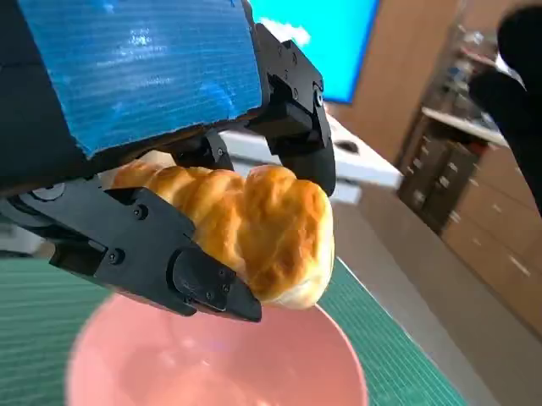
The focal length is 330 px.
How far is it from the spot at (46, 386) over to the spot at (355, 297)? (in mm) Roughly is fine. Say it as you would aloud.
three hundred sixty-four millimetres
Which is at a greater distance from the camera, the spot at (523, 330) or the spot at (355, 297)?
the spot at (523, 330)
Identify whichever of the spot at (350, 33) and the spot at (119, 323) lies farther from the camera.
the spot at (350, 33)
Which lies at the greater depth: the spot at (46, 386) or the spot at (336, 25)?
the spot at (336, 25)
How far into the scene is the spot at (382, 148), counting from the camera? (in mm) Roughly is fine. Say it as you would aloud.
three thousand one hundred twenty-three millimetres
